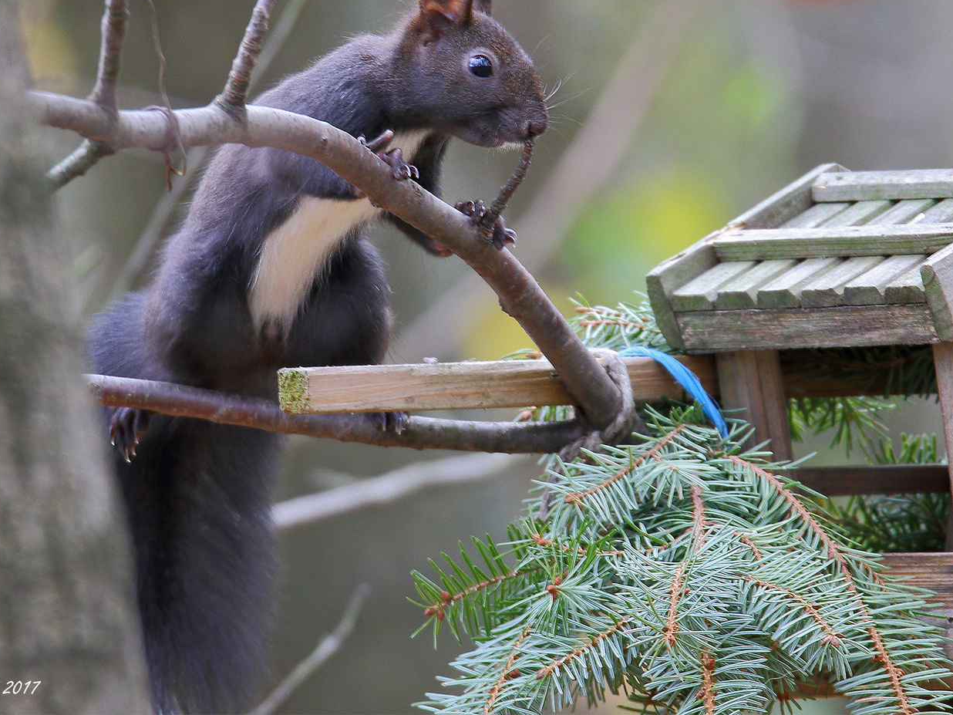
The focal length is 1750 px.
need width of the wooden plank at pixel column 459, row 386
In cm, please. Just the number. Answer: 1.4
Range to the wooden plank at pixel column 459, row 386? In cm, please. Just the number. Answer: 60.1
